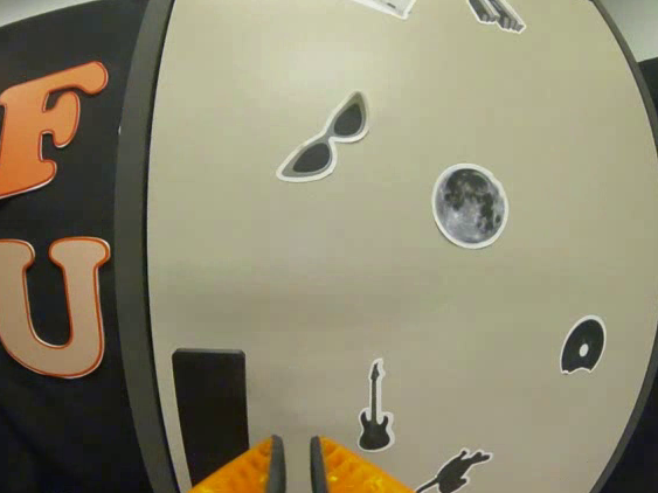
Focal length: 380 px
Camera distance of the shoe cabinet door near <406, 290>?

About 17.4 cm.

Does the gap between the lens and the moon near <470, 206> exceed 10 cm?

Yes.

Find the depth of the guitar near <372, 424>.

About 17.2 cm.

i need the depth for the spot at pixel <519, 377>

About 18.5 cm.

